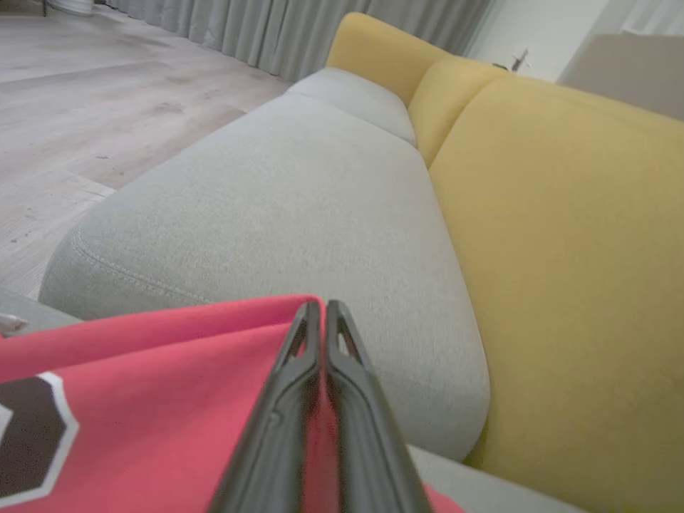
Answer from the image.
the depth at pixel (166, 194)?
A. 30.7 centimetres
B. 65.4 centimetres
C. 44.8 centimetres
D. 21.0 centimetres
C.
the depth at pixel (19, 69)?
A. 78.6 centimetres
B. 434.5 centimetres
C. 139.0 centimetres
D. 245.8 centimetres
C.
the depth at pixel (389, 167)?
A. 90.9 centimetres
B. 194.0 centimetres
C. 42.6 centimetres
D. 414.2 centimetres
A.
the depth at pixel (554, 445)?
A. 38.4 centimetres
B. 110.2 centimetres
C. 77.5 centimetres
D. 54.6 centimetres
A.
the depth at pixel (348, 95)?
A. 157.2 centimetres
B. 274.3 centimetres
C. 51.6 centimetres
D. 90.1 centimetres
A.
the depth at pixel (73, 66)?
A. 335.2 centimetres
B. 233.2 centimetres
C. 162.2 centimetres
C.
